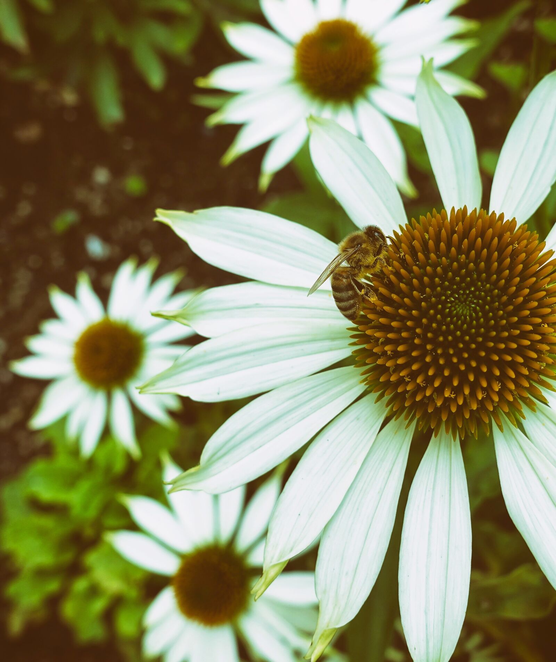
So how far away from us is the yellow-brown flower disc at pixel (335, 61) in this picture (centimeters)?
Close to 20.8 centimeters.
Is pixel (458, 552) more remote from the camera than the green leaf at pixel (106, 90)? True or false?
False
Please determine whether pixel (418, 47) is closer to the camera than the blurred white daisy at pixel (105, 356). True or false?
True
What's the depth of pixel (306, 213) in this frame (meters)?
0.246 meters or so.
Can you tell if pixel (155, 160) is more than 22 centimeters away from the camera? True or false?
True
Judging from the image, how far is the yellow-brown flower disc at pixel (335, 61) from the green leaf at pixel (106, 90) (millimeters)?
Estimated: 145 millimeters.
